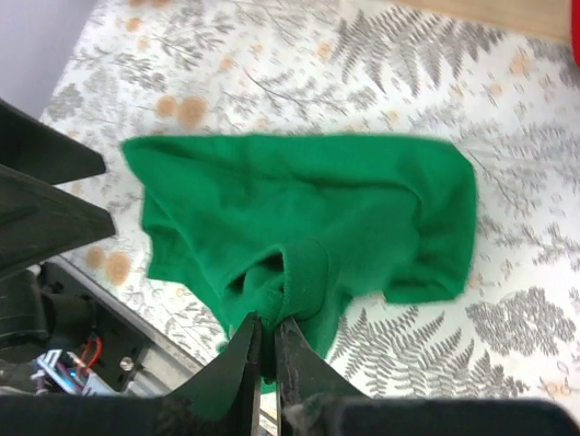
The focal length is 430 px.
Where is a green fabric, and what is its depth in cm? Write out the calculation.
Position in the image: (276, 227)
Edges: (153, 245), (473, 245)
Size in the image = 473 - 153 = 320 px
Actual size ≈ 31.4 cm
Distance from the camera = focal length * actual size / size in the image = 430 * 31.4 / 320 = 42.2 cm
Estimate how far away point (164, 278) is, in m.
0.464
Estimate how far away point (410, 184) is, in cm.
34.9
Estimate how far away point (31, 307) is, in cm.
40.0
